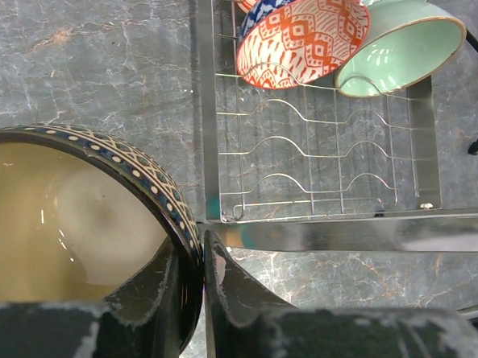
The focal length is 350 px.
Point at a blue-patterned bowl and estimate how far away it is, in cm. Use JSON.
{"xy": [119, 160], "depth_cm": 11.6}
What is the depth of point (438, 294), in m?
0.491
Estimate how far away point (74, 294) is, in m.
0.172
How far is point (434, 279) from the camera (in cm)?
48.9
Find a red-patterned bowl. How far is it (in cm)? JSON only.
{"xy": [301, 35], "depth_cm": 33.8}
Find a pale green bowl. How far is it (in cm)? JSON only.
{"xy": [416, 35], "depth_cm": 34.4}
